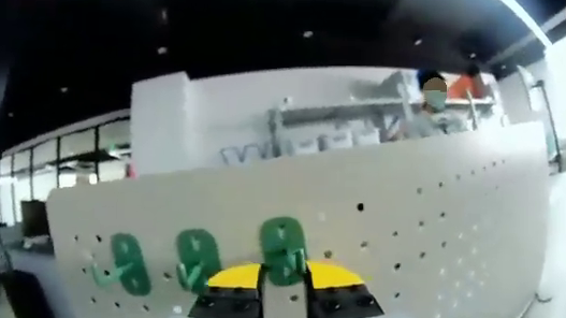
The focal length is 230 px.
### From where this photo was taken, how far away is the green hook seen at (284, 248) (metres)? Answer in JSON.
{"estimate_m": 0.129}

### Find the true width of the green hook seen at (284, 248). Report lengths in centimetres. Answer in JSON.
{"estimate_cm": 2.6}

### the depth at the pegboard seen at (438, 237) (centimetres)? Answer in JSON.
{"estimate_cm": 14.3}

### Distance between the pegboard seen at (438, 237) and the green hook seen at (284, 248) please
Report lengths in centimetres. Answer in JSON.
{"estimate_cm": 12.6}

